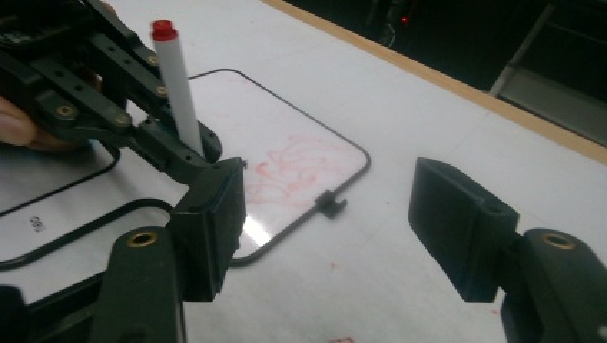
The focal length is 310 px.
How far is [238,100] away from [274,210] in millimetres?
142

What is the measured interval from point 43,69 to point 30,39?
0.55 inches

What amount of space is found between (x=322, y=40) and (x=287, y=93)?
0.581ft

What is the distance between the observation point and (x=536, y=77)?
55.49 inches

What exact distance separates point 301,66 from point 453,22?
5.212ft

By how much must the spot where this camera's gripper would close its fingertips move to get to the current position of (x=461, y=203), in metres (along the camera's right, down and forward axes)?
(0.032, 0.002, -0.033)

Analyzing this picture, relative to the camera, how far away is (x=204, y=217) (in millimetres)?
69

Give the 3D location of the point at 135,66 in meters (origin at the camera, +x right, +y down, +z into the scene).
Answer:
(-0.093, -0.058, 0.171)

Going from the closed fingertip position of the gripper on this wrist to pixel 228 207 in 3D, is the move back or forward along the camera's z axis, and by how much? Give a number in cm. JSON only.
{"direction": "back", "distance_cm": 2.9}

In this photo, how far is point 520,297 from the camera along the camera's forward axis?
0.064 m

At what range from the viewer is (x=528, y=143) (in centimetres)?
34.3

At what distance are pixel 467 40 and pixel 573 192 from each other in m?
1.570

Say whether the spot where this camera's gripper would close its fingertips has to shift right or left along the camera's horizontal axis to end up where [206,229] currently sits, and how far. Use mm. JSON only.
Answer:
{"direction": "left", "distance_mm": 30}

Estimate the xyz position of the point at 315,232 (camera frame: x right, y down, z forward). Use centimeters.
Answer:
(0.9, 4.1, 21.1)

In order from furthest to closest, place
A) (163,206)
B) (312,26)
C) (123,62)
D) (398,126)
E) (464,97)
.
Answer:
1. (312,26)
2. (464,97)
3. (398,126)
4. (163,206)
5. (123,62)

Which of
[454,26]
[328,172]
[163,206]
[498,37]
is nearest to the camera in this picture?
[163,206]

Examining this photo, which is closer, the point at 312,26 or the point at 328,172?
the point at 328,172

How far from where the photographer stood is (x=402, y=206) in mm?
243

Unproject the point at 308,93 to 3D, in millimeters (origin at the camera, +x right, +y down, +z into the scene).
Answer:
(6, -87, 348)

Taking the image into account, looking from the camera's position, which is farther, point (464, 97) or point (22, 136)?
point (464, 97)

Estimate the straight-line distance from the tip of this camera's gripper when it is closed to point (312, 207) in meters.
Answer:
0.112

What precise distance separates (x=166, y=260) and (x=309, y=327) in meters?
0.129

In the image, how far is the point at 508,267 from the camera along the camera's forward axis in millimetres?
70

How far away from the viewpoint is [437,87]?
0.409 meters

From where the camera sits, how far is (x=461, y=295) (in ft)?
0.262

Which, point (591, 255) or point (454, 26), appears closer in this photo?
point (591, 255)

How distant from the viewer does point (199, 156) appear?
16.6 centimetres
